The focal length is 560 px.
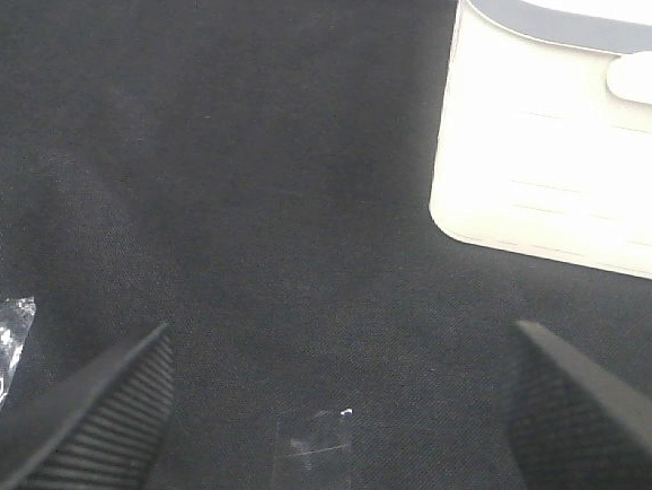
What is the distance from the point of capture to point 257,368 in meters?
0.383

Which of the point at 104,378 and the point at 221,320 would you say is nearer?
the point at 104,378

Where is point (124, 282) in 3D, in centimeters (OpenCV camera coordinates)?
(-14.5, 2.7, 41.5)

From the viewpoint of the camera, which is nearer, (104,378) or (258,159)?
(104,378)

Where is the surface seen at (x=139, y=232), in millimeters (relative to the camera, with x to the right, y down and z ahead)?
(-144, -10, 441)

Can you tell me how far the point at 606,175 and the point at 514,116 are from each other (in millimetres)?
75

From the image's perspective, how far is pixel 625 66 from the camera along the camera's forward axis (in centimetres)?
28.1

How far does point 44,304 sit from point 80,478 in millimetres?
358

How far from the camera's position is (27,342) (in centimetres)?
38.5

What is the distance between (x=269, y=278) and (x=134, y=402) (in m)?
0.322

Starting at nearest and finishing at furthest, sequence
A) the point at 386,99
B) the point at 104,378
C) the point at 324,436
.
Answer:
the point at 104,378
the point at 324,436
the point at 386,99

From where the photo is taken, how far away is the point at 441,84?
56.2cm

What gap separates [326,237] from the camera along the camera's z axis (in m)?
0.447

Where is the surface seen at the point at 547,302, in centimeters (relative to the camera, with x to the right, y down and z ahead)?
(16.5, 4.2, 42.2)

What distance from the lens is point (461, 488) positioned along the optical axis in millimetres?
346

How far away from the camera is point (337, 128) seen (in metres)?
0.519

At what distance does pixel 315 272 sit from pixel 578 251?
0.199 m

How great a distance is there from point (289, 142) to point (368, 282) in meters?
0.158

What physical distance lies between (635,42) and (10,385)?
1.338 feet

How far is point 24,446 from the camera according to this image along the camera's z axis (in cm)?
7.4

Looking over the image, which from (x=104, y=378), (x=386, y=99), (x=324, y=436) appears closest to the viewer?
(x=104, y=378)

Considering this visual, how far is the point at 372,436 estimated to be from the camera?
0.361m
